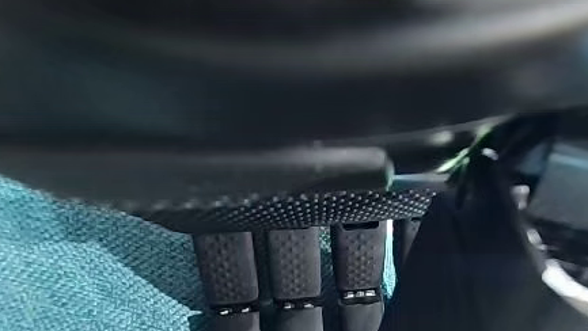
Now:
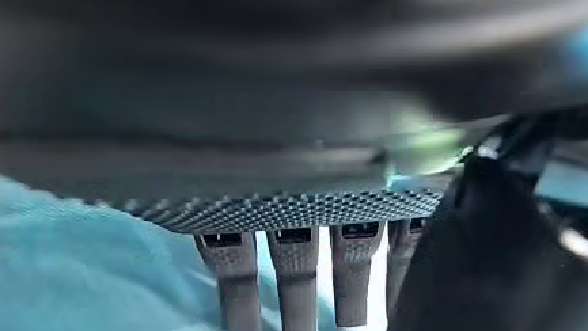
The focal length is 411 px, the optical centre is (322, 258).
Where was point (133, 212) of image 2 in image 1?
on the gripper
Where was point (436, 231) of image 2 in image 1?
on the gripper
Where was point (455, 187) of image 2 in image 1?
on the gripper
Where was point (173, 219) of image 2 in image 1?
on the gripper
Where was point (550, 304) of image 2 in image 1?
on the gripper
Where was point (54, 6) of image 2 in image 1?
on the gripper
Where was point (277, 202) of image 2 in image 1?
on the gripper
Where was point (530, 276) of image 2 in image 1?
on the gripper
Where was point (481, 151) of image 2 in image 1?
on the gripper
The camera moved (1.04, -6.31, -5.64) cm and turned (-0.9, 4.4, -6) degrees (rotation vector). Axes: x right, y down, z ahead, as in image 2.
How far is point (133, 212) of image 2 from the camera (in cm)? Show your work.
Same point in image 1: it moves with the camera, so can't triangulate
Depth by eye ≈ 8.2 cm
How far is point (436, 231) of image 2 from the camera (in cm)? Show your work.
Same point in image 1: it moves with the camera, so can't triangulate
Depth by eye ≈ 6.5 cm
